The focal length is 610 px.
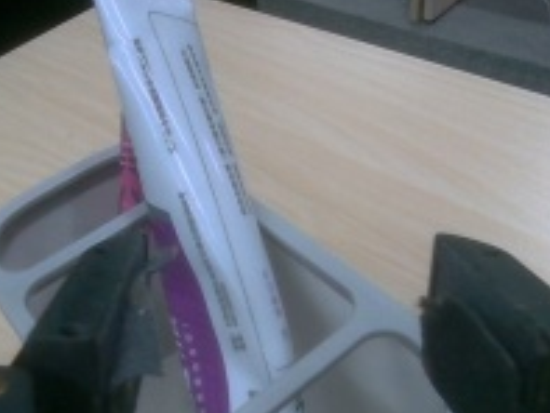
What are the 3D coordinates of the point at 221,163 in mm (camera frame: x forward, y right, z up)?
(173, -15, 12)

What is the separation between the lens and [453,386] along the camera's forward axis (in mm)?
92

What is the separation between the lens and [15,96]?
0.457m

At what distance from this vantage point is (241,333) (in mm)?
166

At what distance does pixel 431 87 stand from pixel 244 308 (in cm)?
29.9

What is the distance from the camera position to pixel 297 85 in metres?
0.435

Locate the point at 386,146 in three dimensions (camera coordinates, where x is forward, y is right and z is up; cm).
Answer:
(37.8, 6.7, 3.6)

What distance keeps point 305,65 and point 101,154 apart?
26.9 cm

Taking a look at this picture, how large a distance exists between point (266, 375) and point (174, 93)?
83 mm

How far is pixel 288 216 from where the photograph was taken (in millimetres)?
340

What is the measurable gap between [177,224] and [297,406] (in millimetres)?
59

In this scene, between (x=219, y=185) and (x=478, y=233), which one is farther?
(x=478, y=233)

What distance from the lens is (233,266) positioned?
167 mm

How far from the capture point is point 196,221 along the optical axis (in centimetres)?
16.7

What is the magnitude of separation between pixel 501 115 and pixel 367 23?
1.529 m

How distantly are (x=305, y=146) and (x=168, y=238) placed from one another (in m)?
0.223

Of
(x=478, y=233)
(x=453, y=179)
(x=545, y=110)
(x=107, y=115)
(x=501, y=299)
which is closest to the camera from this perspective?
(x=501, y=299)

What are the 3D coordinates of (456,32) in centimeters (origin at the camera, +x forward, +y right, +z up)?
(175.2, 50.1, 48.4)

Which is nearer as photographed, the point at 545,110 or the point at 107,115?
the point at 545,110

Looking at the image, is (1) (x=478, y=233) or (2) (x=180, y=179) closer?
(2) (x=180, y=179)

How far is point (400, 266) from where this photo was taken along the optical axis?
0.309 m

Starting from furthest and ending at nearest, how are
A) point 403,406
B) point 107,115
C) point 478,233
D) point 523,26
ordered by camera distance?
point 523,26 → point 107,115 → point 478,233 → point 403,406

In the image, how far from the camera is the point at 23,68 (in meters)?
0.486
